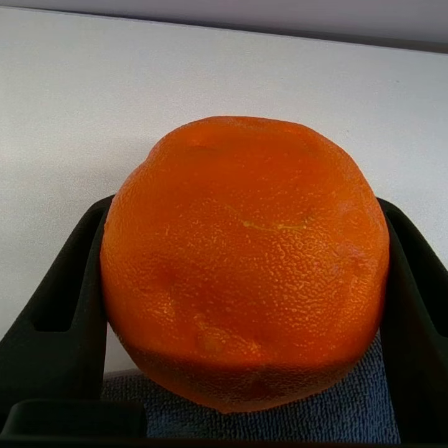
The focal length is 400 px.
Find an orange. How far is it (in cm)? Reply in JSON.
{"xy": [246, 240], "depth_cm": 7.8}
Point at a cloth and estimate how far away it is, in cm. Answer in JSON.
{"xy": [346, 414], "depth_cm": 13.8}
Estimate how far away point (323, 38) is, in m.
0.175
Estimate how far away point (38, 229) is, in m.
0.153
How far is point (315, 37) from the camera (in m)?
0.174
